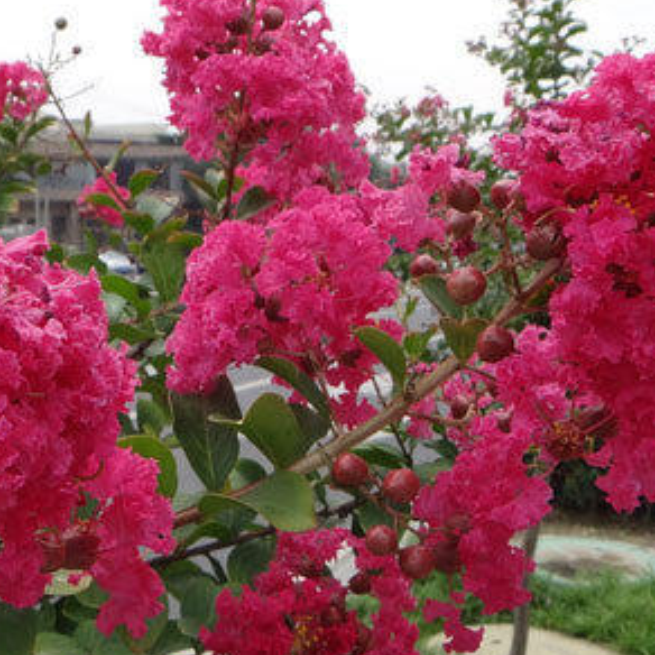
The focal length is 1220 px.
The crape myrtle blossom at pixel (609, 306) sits 44.1 cm from the camera.
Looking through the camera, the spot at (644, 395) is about 45.6 cm away.
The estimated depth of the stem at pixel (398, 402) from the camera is 48.4 cm.
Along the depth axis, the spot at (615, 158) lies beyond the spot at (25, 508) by 6.6 cm.
